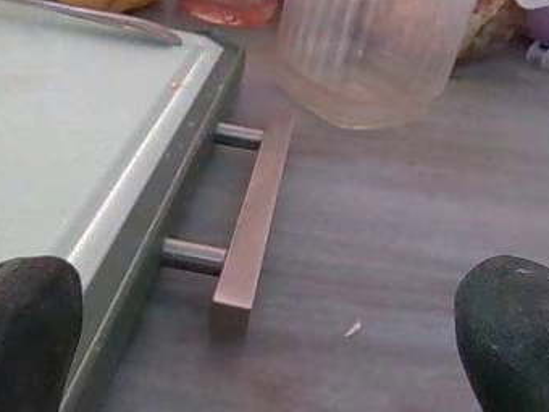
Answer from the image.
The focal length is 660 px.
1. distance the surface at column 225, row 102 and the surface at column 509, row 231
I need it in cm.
12.7 cm
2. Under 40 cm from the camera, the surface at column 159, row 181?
yes
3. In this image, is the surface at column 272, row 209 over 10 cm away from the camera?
yes
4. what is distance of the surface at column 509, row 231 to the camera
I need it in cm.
26.4 cm
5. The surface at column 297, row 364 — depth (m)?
0.179 m
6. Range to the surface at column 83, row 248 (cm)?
17.1 cm
